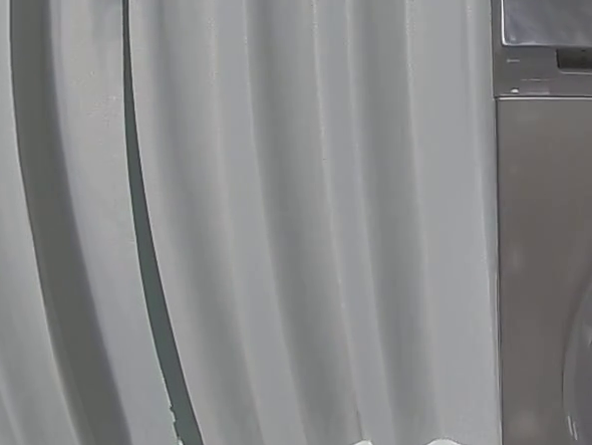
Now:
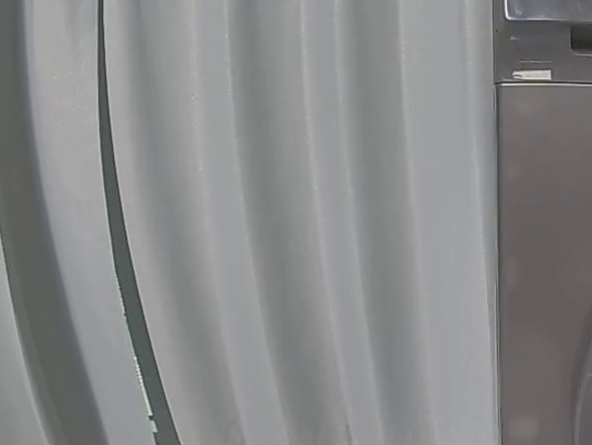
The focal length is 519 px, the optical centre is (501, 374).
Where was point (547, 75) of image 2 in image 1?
[539, 90]
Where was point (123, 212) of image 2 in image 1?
[148, 211]
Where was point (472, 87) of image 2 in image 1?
[474, 97]
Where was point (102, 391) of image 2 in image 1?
[125, 380]
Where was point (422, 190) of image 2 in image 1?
[429, 190]
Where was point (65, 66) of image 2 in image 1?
[93, 74]
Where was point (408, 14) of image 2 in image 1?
[415, 27]
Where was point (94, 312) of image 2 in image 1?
[119, 305]
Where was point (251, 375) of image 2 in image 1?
[267, 364]
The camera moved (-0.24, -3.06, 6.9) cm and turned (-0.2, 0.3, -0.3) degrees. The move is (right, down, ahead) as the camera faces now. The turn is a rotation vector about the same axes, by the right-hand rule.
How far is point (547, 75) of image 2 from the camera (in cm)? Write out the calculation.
Match in image 1: (539, 90)
Lens distortion: too large to triangulate
Depth ≈ 32.6 cm
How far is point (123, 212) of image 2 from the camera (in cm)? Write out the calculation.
Match in image 1: (148, 211)
Lens distortion: too large to triangulate
Depth ≈ 81.5 cm
